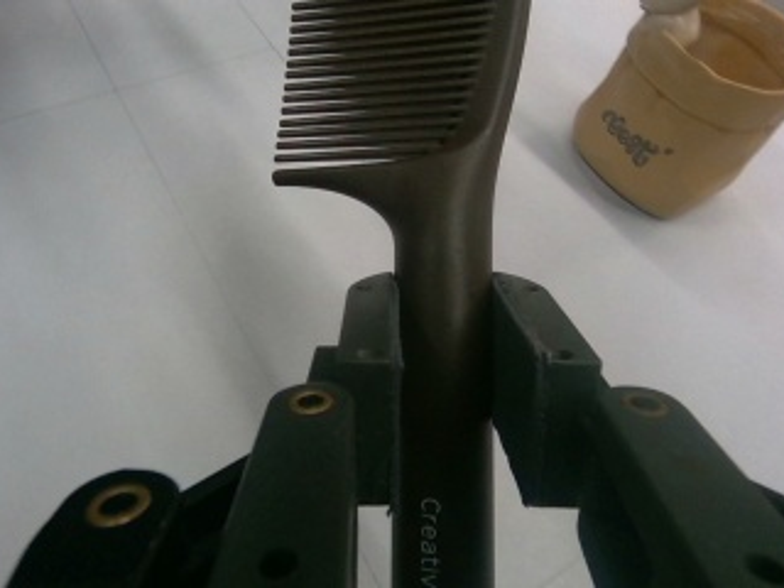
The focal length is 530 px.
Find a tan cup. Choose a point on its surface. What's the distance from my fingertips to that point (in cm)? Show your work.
Where the fingertips would meet: pixel (435, 324), depth ~ 11.2 cm
Tan cup: pixel (687, 106), depth ~ 22.0 cm
Ahead = object depth - fingertip depth = 22.0 - 11.2 = 10.8 cm
Right of the fingertips ~ 11.3 cm
Down from the fingertips ~ -8.4 cm
Distance = sqrt(ahead**2 + right**2 + down**2) = sqrt(10.8**2 + 11.3**2 + (-8.4)**2) = 17.7 cm
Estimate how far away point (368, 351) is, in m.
0.076
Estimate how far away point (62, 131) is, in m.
0.266
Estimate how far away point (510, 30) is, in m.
0.090
